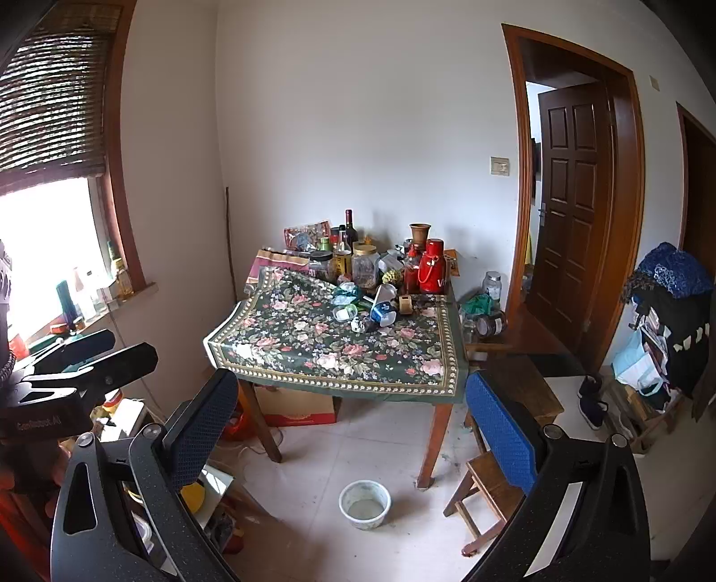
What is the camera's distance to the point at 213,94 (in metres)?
1.080

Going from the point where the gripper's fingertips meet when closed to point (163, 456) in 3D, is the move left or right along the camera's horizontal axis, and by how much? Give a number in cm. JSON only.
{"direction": "left", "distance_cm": 5.7}

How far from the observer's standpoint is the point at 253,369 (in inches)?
29.90

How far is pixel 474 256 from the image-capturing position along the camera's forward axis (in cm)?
121.9

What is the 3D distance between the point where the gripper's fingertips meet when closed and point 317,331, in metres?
0.690

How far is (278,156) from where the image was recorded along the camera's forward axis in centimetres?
122.6

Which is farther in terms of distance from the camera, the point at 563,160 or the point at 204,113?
the point at 563,160

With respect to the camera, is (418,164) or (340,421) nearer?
(418,164)

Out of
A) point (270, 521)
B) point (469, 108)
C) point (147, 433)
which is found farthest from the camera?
point (469, 108)

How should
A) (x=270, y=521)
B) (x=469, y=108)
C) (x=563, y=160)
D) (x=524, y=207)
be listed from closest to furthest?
(x=270, y=521)
(x=469, y=108)
(x=524, y=207)
(x=563, y=160)

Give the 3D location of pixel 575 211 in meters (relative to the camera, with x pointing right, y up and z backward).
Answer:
(1.557, 0.583, -1.380)

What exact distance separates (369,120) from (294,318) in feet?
3.006

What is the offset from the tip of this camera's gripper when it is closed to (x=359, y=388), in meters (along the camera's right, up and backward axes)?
(0.019, -0.205, -0.558)

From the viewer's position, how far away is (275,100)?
108.7cm

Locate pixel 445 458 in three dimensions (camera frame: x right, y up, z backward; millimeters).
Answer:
(440, -758, -1073)

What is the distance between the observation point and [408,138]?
3.481 ft

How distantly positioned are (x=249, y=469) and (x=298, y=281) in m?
0.922

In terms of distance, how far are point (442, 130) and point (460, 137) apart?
0.082 m

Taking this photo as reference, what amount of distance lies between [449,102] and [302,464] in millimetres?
1765

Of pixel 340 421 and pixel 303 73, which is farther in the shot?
pixel 340 421

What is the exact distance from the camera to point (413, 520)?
0.808 metres

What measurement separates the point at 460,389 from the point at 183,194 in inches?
53.77

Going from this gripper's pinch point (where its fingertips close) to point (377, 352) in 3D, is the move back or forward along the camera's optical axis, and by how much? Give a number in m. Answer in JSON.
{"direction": "forward", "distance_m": 0.566}

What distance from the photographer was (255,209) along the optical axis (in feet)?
4.509

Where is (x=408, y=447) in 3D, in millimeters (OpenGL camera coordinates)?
(272, -725, -1159)

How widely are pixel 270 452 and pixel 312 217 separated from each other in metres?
1.144

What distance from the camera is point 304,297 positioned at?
102.2cm
